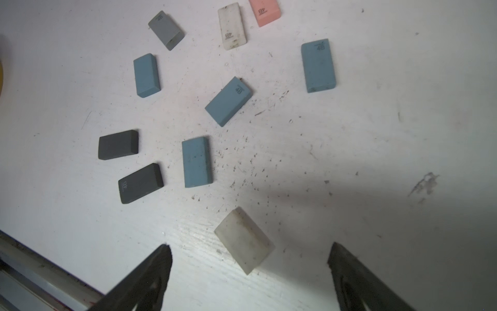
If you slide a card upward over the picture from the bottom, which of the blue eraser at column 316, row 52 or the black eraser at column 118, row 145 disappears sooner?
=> The black eraser
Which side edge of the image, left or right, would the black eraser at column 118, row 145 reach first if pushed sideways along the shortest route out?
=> Left
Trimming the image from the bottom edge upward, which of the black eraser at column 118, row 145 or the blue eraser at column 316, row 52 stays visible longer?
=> The blue eraser
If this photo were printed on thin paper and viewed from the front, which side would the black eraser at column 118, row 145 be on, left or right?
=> Left
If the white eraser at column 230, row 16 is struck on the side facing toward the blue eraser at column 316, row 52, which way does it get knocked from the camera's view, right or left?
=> Left
